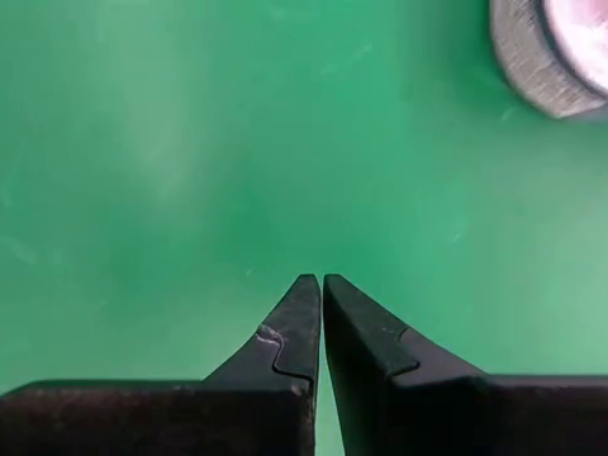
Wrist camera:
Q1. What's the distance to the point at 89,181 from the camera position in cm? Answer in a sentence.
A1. The z-distance from the camera to the point at 89,181 is 14.6 cm.

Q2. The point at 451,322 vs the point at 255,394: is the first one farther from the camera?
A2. yes

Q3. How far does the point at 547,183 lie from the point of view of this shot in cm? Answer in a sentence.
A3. The point at 547,183 has a depth from the camera of 17.8 cm.

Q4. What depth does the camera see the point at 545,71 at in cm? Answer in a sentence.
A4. Seen from the camera, the point at 545,71 lies at a depth of 15.2 cm.

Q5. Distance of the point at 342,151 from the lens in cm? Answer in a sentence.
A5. The distance from the camera to the point at 342,151 is 16.2 cm.

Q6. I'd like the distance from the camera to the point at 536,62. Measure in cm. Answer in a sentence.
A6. From where the picture was taken, the point at 536,62 is about 15.2 cm away.

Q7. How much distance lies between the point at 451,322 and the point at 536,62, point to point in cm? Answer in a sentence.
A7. The point at 536,62 lies at a distance from the point at 451,322 of about 10.4 cm.

